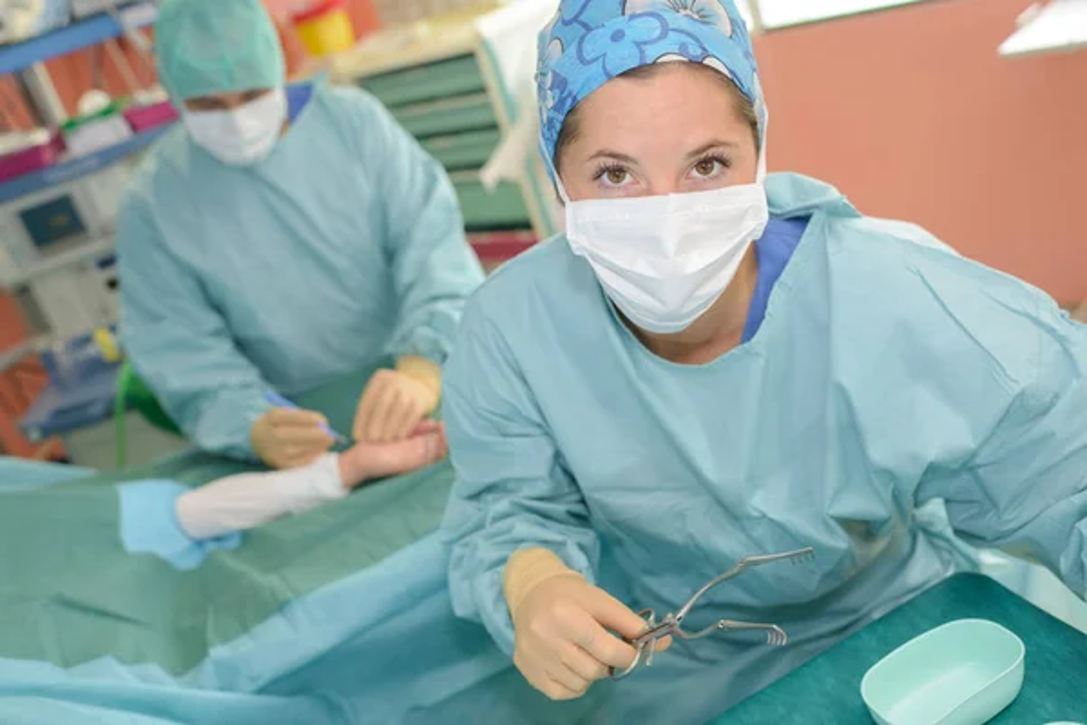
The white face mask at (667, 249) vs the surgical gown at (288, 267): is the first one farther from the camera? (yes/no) No.
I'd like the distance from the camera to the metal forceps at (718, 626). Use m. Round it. Looking through the camera, the metal forceps at (718, 626) is about 1.1m away.
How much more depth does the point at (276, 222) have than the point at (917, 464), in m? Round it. In this image, the point at (276, 222) is behind the point at (917, 464) by roughly 0.7m.
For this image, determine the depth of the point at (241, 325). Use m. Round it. The point at (241, 325) has a depth from the camera of 1.9m.
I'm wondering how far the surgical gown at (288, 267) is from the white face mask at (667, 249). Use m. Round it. The white face mask at (667, 249) and the surgical gown at (288, 267) sit about 0.8m from each other.
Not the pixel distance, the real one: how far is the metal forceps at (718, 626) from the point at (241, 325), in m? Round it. The distance separating the metal forceps at (718, 626) and the point at (241, 325) is roughly 1.0m.
